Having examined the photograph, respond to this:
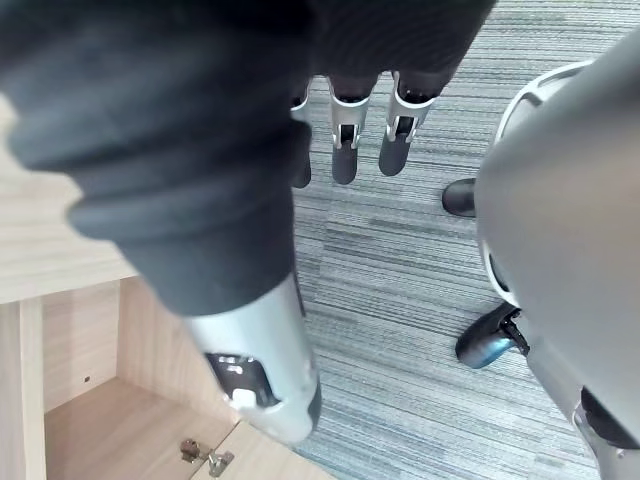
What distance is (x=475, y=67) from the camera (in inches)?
21.35

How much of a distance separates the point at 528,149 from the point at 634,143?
3.9cm

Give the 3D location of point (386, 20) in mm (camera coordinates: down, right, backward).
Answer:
(-44, 15, -58)

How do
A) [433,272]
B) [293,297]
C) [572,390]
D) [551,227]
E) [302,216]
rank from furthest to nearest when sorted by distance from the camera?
[302,216], [433,272], [572,390], [551,227], [293,297]

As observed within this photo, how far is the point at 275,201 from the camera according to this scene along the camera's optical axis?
0.171 ft

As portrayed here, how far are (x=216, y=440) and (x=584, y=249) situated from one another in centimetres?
75.5

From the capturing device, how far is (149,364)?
2.512ft

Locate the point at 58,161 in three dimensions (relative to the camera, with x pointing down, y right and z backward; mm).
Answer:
(-13, -37, -45)

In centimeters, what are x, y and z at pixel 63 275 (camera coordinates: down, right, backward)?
(2.1, -21.7, -26.9)

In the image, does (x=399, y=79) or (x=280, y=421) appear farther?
(x=399, y=79)

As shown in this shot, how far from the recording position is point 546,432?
1.864 feet

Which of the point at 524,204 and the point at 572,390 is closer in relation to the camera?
the point at 524,204

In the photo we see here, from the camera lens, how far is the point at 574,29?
1.600ft

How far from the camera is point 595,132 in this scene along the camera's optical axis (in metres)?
0.072

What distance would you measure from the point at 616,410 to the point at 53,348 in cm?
86.0

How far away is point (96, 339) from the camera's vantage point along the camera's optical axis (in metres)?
0.736

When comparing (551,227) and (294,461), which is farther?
(294,461)

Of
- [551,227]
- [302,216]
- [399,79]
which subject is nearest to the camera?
[551,227]

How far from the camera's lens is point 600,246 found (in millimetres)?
72

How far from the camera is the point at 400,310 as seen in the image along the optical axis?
63.2cm

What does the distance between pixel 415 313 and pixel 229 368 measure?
2.024 feet

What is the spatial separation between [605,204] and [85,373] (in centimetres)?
93.8

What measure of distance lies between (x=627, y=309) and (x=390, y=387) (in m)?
0.655
